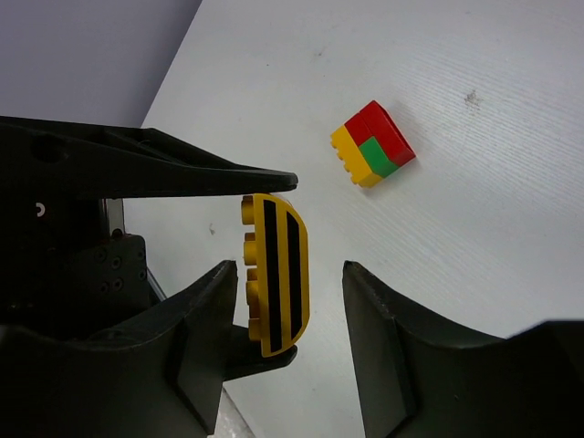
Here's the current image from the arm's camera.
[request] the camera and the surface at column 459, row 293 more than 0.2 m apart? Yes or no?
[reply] Yes.
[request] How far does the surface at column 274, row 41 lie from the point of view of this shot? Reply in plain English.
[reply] The camera is 0.483 m from the surface at column 274, row 41.
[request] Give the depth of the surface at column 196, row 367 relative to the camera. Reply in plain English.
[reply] It's 0.089 m away.
